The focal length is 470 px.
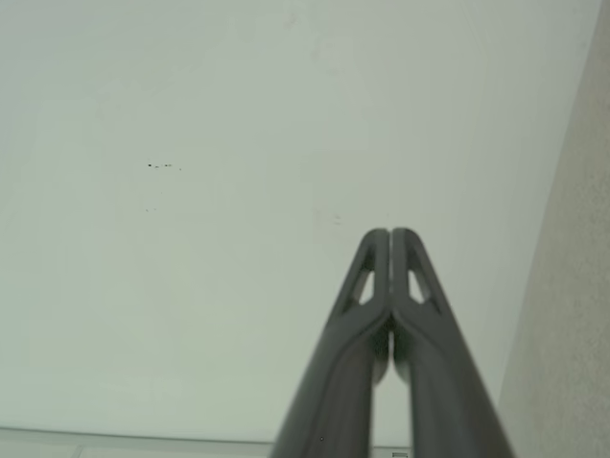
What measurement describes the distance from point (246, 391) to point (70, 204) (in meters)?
0.44

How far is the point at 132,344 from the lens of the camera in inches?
34.69

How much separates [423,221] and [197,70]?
361 mm

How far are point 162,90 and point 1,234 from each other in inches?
15.16

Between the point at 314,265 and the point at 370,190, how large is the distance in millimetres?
169

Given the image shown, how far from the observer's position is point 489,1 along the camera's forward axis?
47.7 cm

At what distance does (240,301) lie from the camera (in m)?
0.81

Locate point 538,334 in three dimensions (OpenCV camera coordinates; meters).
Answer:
(0.220, 0.101, 0.415)

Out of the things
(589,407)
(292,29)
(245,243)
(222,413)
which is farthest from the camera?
(222,413)

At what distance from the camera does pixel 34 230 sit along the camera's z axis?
785mm

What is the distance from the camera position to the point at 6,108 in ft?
2.17

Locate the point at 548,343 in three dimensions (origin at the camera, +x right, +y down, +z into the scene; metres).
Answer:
(0.213, 0.101, 0.385)

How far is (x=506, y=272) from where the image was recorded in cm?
69.9

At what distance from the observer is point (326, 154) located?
2.079ft

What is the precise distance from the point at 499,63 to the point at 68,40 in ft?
1.68

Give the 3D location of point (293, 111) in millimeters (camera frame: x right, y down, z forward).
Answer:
(-14, -151, 606)

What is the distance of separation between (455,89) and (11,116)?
575 mm

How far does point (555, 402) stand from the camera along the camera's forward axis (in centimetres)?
36.1

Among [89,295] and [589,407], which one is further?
[89,295]

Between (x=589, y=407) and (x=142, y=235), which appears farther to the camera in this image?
(x=142, y=235)

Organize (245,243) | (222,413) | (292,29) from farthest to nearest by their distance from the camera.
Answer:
(222,413)
(245,243)
(292,29)

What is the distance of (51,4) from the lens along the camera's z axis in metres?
0.57

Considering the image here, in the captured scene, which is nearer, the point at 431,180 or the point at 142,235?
the point at 431,180
